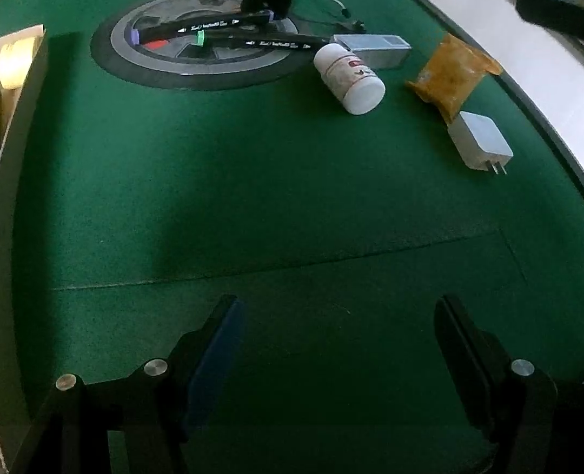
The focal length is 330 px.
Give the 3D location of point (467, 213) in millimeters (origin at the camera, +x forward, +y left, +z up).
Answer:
(213, -124, 16)

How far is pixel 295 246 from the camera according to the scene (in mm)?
173

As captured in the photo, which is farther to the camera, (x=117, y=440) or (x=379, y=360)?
(x=379, y=360)

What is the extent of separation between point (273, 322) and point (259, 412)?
0.042 metres

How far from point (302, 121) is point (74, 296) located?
0.590 feet

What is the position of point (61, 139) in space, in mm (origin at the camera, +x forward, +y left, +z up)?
(172, 153, 59)

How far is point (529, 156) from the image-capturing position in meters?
0.282

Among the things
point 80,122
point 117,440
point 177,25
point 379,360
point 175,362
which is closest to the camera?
point 175,362

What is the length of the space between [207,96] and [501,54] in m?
1.237

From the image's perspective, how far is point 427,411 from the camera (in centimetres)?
13.9

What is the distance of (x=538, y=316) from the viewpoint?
18.0cm

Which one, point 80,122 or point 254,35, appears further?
point 254,35

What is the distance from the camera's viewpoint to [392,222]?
195 millimetres

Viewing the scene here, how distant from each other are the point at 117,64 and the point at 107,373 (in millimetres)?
227

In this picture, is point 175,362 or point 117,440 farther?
point 117,440

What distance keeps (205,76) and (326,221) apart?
148 mm

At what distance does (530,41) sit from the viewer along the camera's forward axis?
0.792 meters

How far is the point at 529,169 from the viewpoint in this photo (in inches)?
10.59

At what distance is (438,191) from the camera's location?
0.217 meters

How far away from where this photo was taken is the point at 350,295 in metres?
0.165

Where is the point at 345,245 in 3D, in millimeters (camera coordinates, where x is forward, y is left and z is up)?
(179, -29, -5)

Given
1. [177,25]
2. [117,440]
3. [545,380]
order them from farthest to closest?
[177,25], [117,440], [545,380]

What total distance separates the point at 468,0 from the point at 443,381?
1.486 m
